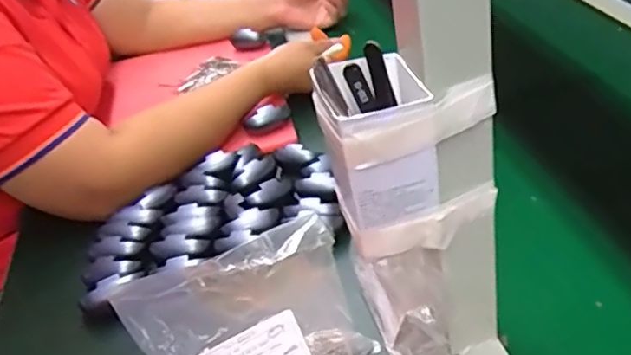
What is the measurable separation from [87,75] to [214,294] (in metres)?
0.408

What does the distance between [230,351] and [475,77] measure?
0.826ft

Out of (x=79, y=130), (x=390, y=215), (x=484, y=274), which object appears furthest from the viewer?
(x=79, y=130)

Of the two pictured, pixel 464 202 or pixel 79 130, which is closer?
pixel 464 202

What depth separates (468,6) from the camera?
0.902ft

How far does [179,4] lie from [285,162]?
0.398m

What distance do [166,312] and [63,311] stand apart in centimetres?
18.2

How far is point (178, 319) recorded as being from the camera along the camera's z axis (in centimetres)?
41.2

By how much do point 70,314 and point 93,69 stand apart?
0.309 metres

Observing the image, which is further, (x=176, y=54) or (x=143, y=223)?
(x=176, y=54)

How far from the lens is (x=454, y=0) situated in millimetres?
271

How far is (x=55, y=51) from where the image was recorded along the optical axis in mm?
640

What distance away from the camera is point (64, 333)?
533 millimetres

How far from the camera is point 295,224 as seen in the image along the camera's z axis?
0.405 m

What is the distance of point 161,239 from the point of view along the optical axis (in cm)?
54.9

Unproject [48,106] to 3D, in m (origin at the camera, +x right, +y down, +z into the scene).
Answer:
(-0.239, -0.064, 0.561)

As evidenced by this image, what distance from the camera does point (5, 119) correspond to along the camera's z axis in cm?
54.4

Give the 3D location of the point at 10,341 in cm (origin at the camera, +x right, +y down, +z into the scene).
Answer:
(-25.6, 13.8, 53.9)

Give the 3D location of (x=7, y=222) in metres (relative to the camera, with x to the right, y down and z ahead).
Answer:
(-0.332, 0.048, 0.687)

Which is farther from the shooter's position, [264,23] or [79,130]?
[264,23]

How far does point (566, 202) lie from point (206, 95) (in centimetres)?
39.7

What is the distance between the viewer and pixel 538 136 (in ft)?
2.183

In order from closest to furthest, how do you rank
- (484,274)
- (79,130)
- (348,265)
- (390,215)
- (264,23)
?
(390,215)
(484,274)
(348,265)
(79,130)
(264,23)
